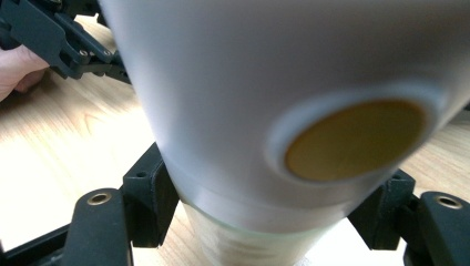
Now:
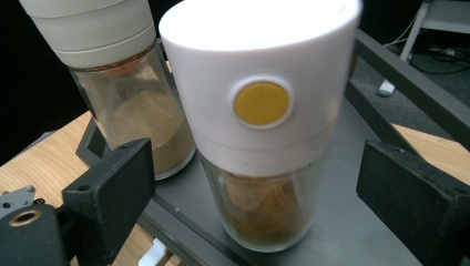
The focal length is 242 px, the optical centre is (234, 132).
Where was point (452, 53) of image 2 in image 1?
out of view
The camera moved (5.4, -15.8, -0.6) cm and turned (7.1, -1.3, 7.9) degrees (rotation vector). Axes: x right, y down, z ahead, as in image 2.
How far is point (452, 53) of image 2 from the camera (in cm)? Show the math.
In image 1: out of view, so can't triangulate
Depth: about 192.2 cm
